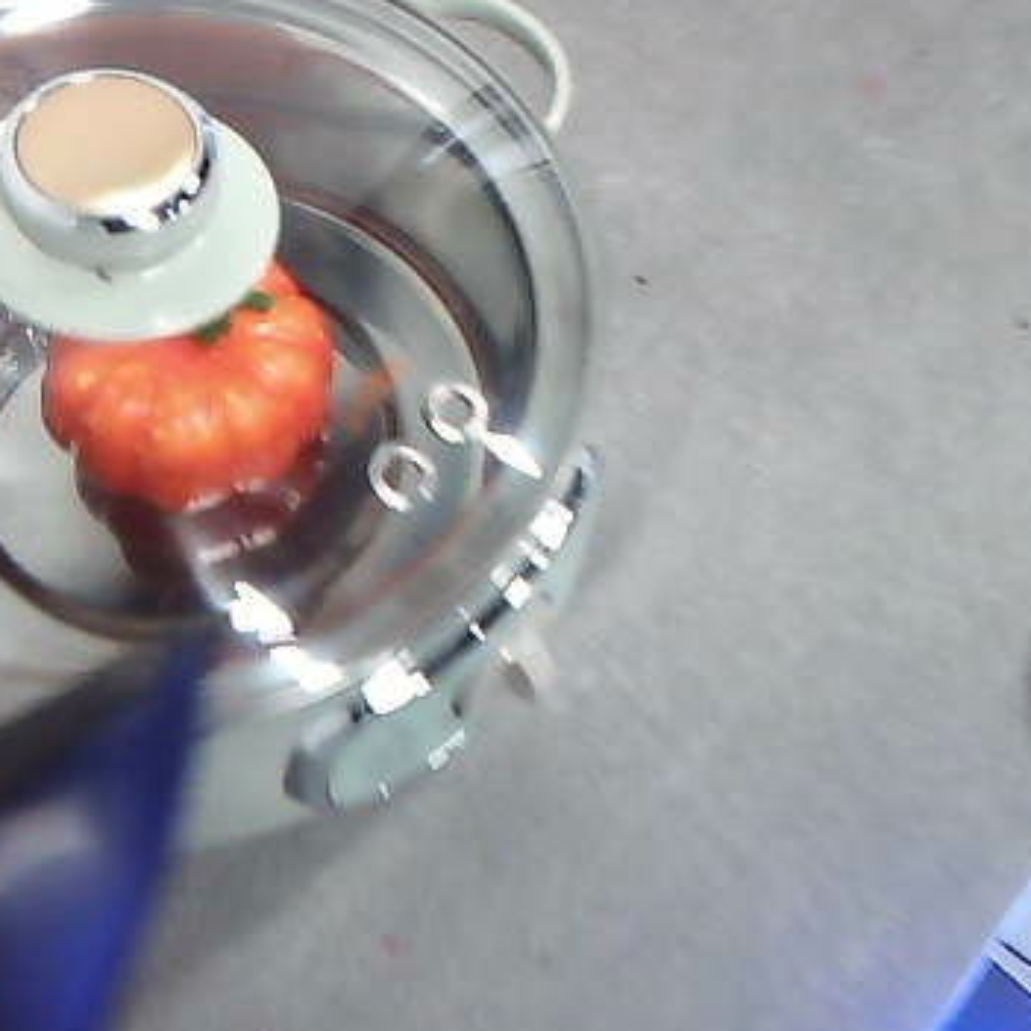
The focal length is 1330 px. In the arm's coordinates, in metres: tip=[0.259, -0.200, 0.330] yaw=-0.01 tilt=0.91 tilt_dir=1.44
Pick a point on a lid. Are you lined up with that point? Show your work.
Lid: pixel (139, 318)
Where the gripper would land if lowered vertically: (474, 1026)
Gap right in the image ≈ -0.093 m
Gap up in the image ≈ 0.132 m
Image right, in the arm's axes = (cos(yaw), sin(yaw)) = (cos(-0.01), sin(-0.01)) = (1.000, -0.010)
Image up, in the arm's axes = (-sin(yaw), cos(yaw)) = (0.010, 1.000)
Move = gap right × image right + gap up × image up = -0.093 × (1.000, -0.010) + 0.132 × (0.010, 1.000) = (-0.092, 0.133) m
New position = tip + move = (0.259, -0.200) + (-0.092, 0.133) = (0.167, -0.067) m
Length of the move = √((-0.092)² + 0.133²) = 0.162 m
Lined up (within 0.02 m)? 0.162 ≥ 0.02, so no
